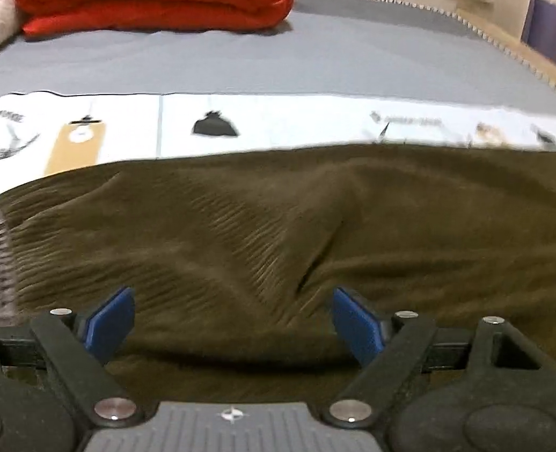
point column 285, row 313 depth estimate: 25.8 cm.
point column 457, row 284 distance from lens: 29.5 cm.
point column 398, row 109 distance from lens: 58.2 cm.
point column 74, row 294 depth: 25.3 cm.
camera depth of point column 293, row 205: 34.5 cm.
measured distance point column 285, row 313 to point column 457, row 284: 14.4 cm.
point column 247, row 394 camera range: 23.3 cm.
